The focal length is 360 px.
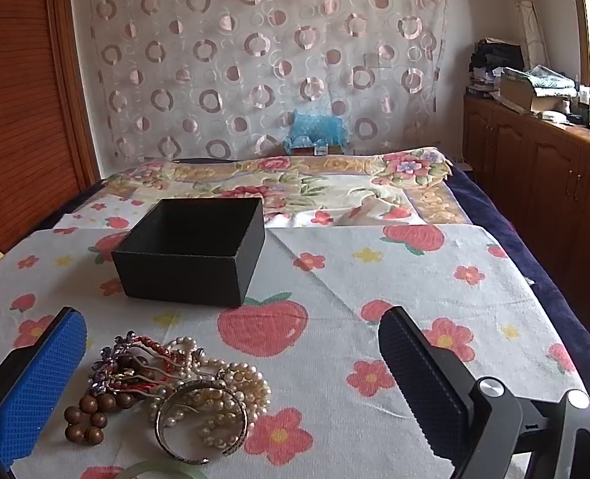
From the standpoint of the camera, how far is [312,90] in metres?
2.07

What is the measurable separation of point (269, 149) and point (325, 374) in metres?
2.08

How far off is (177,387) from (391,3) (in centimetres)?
222.0

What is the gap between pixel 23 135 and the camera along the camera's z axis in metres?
0.93

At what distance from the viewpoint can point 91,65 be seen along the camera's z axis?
1.90 m

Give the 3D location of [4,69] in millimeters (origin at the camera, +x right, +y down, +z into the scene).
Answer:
(-927, -550, 786)

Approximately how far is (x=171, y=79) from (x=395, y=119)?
1425 millimetres

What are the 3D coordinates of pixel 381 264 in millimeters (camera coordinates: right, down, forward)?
(94, 28, 381)

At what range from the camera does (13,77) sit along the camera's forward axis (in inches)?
33.06

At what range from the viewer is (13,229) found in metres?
0.91

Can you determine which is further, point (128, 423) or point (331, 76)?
point (331, 76)

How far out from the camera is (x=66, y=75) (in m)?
1.13

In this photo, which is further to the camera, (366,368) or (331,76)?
(331,76)

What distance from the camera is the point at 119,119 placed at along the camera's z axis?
2.10 m

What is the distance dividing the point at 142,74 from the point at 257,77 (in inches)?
29.40

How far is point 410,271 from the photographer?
36.7cm

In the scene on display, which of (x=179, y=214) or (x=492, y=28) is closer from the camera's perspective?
(x=179, y=214)
